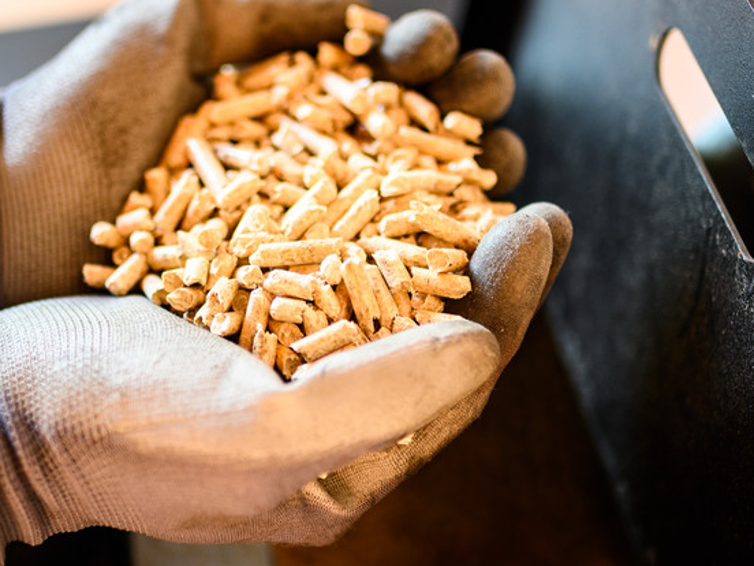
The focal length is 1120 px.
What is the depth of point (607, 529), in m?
0.45
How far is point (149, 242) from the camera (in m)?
0.41
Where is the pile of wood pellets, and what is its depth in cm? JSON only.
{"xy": [306, 205], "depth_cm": 39.3}
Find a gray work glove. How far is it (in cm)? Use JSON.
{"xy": [202, 413], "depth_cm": 32.2}
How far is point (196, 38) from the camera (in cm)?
45.1
